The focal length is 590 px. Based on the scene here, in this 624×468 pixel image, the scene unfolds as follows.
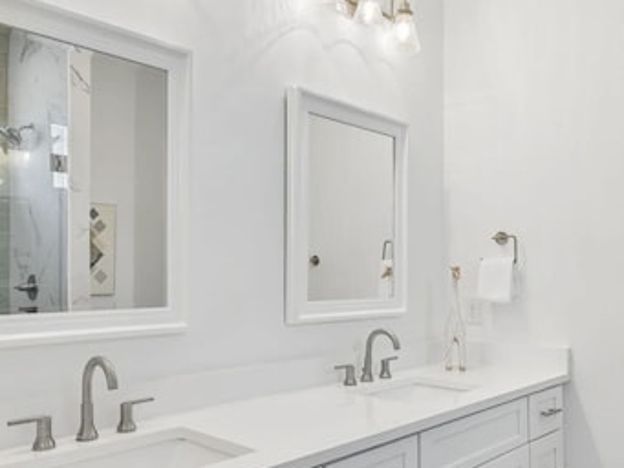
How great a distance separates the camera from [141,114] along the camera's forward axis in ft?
5.22

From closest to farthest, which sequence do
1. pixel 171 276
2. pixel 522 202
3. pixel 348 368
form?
1. pixel 171 276
2. pixel 348 368
3. pixel 522 202

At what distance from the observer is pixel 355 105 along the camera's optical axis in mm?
2213

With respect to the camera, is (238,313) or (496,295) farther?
(496,295)

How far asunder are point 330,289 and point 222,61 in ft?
2.75

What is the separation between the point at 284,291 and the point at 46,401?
80 cm

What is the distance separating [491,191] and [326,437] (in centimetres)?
151

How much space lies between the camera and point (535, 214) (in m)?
2.37

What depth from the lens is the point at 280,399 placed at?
5.86ft

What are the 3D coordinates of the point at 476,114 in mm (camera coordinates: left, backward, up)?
(-702, -2574, 507)

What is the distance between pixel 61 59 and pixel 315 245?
3.20 feet

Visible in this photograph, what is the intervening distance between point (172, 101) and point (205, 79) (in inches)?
5.4

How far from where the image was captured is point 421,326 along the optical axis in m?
2.49

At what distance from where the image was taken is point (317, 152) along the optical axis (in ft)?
6.80

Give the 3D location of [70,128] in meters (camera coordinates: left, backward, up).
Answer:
(0.58, -1.45, 0.25)

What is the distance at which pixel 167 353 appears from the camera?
1.59 m

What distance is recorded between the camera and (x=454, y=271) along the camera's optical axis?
2.51 metres

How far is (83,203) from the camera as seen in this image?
1456 mm

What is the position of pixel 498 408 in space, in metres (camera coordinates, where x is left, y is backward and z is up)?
(-0.59, -1.85, -0.55)

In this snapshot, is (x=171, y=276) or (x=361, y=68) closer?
(x=171, y=276)

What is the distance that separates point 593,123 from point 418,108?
26.7 inches

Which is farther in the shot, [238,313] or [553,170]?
[553,170]

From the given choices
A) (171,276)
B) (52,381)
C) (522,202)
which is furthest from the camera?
(522,202)
